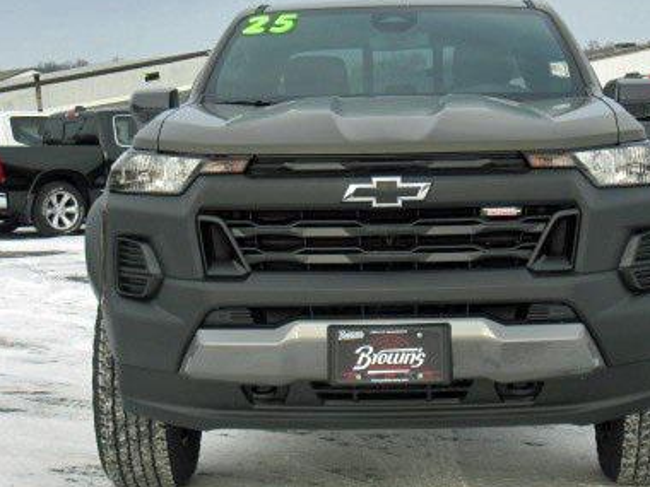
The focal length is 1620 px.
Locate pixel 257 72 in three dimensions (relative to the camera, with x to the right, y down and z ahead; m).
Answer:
(-0.27, -0.68, 6.51)

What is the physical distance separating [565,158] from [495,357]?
68 centimetres

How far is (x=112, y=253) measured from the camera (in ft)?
17.4

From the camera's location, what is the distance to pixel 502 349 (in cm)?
489

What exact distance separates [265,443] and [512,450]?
41.2 inches

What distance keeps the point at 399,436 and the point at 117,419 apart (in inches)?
62.9

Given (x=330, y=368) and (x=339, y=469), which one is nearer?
(x=330, y=368)

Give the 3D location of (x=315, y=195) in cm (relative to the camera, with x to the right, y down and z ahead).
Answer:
(-3, -15, 498)

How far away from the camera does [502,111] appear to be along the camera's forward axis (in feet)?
17.3

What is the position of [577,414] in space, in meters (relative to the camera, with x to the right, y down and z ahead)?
(0.79, 0.54, 5.08)

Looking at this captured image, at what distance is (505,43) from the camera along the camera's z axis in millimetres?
6547

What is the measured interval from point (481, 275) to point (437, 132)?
18.8 inches

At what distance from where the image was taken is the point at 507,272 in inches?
195

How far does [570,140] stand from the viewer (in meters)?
5.09

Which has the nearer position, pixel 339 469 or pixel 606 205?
pixel 606 205

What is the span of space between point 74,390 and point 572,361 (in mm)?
3920

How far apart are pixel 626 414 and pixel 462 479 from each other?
95 centimetres

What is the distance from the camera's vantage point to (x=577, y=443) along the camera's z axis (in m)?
6.66

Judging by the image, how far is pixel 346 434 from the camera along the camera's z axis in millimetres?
6891

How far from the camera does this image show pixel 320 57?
647cm

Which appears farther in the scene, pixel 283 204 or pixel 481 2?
pixel 481 2
